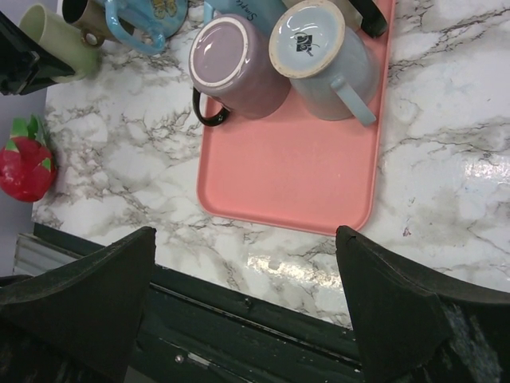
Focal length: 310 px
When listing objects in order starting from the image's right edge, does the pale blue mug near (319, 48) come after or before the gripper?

before

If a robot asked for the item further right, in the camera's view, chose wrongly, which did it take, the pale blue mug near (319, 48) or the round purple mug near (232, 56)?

the round purple mug

